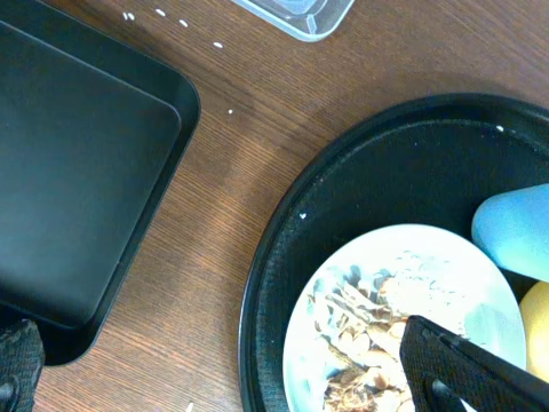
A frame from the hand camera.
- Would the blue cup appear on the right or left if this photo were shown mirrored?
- left
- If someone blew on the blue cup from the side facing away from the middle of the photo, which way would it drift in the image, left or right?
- left
